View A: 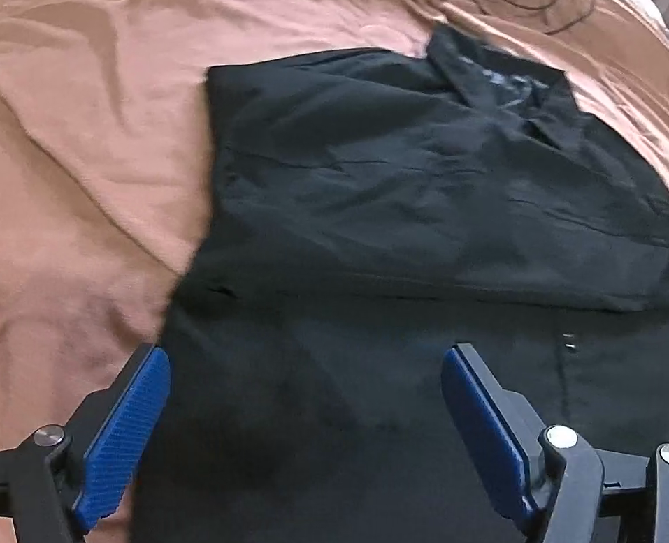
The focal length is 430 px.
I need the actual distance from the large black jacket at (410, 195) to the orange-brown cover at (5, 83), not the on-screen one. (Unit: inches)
12.5 in

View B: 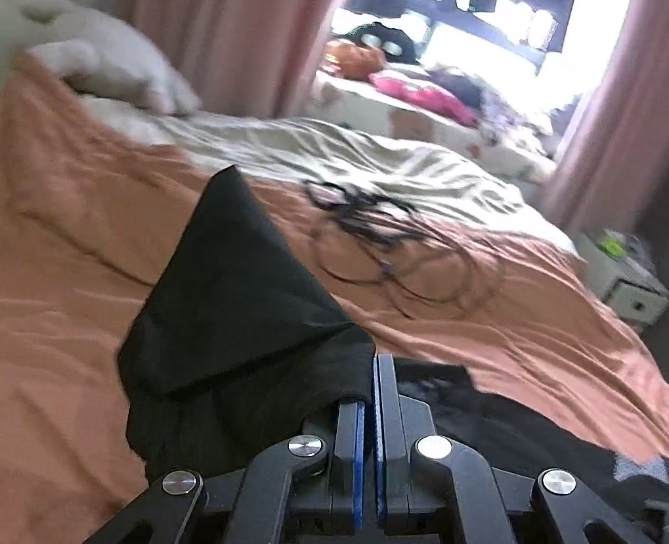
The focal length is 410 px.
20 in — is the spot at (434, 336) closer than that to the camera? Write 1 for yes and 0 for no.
0

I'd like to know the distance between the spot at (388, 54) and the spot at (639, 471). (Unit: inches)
75.5 in

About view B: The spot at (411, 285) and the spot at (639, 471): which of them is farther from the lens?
the spot at (411, 285)

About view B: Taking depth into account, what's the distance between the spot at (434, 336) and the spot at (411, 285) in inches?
4.3 in

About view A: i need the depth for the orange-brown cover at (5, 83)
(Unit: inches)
9.4 in

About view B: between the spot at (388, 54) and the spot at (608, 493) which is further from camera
the spot at (388, 54)

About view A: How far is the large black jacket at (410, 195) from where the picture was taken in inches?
10.2 in

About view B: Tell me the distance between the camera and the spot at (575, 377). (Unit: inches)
26.3 in

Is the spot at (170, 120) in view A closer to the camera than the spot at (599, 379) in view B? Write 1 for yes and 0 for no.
1

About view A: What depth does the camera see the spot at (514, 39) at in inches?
17.6 in

